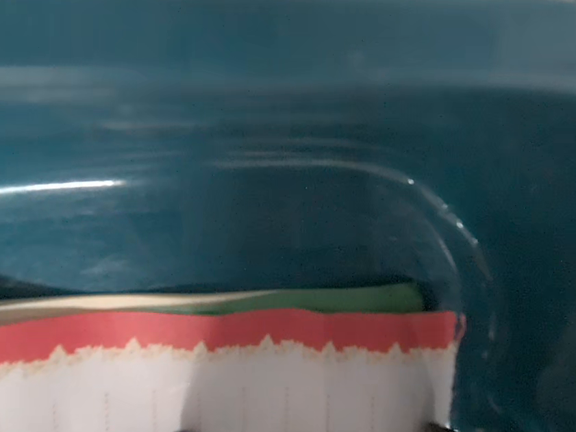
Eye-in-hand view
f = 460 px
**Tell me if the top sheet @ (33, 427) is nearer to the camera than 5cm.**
no

